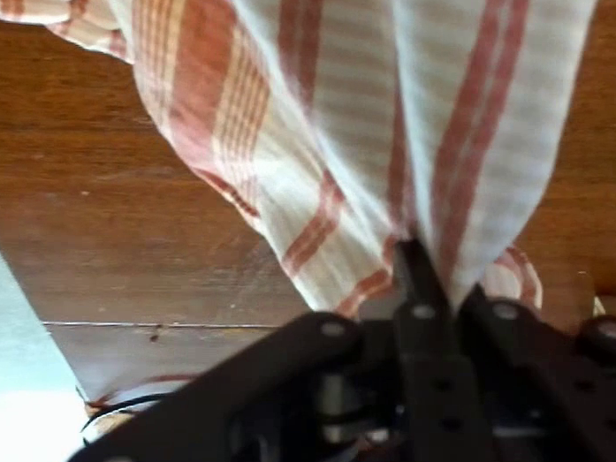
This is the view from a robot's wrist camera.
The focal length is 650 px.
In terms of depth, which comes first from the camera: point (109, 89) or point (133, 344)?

Point (109, 89)

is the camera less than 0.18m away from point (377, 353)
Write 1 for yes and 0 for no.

1

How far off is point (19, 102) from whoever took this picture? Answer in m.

0.32m

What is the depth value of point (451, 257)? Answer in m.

0.15m

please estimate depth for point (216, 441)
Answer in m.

0.09m

